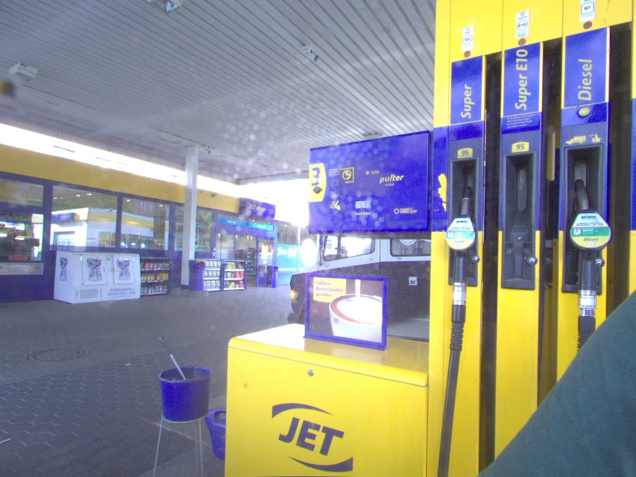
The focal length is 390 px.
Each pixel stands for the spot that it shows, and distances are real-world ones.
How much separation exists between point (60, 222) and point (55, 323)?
437 centimetres

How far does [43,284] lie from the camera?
9.35m

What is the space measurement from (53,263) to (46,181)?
77.1 inches

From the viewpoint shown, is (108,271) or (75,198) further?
(75,198)

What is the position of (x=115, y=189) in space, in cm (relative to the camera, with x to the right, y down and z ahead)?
(-576, -133, 1086)

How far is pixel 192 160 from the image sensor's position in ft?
40.7

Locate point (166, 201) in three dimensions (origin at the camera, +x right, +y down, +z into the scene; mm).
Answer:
(-4930, -1141, 12457)

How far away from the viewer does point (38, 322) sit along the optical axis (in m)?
6.98

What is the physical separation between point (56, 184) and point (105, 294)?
2951 mm

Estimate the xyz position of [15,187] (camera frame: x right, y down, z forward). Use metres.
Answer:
(-7.71, -1.24, 9.63)

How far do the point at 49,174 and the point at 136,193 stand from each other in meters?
2.38

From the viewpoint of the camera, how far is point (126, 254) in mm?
10334

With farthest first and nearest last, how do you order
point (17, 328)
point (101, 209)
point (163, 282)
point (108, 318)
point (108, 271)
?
point (101, 209)
point (163, 282)
point (108, 271)
point (108, 318)
point (17, 328)

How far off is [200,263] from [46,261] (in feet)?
13.8

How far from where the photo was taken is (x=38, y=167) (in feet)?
30.2

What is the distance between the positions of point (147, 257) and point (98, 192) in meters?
2.26

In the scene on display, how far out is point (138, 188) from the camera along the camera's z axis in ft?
37.7

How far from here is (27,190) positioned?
9870 millimetres

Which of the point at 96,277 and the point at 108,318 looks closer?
the point at 108,318

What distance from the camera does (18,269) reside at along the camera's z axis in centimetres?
888

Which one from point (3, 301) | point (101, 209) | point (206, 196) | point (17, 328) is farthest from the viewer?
point (101, 209)

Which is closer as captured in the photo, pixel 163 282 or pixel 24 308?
pixel 24 308

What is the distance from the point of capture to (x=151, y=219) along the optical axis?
1766 cm
